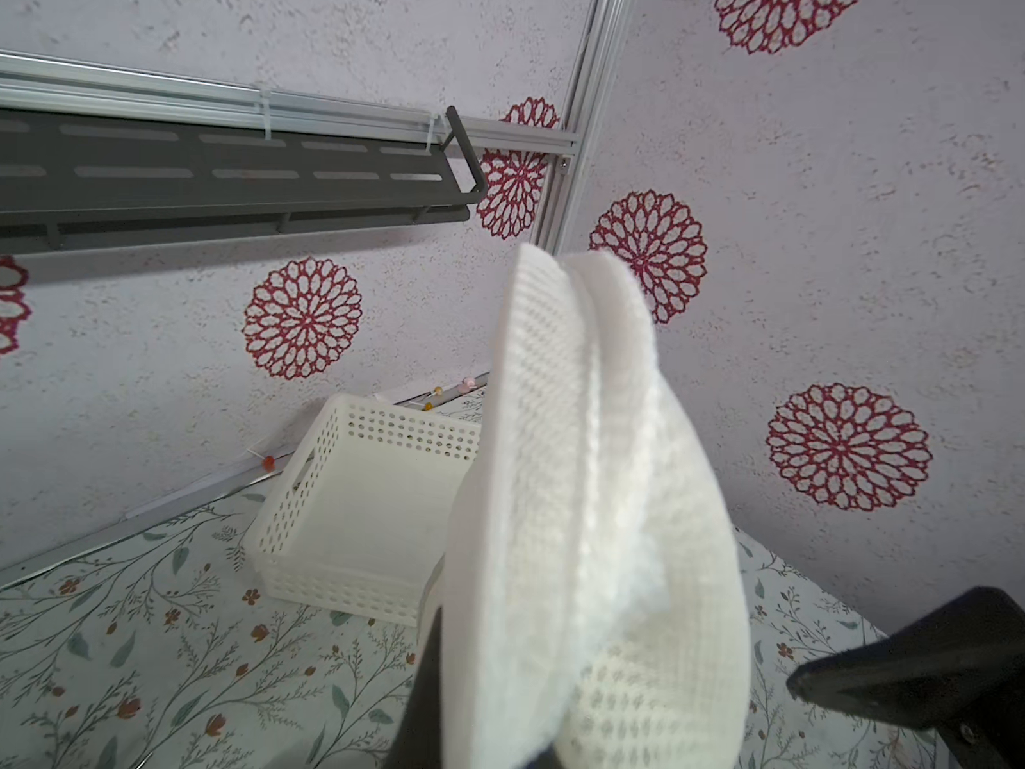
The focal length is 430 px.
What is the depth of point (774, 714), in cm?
46.2
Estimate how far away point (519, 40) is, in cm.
57.9
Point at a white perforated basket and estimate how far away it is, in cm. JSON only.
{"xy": [343, 543], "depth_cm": 51.0}
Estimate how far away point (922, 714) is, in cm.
17.3
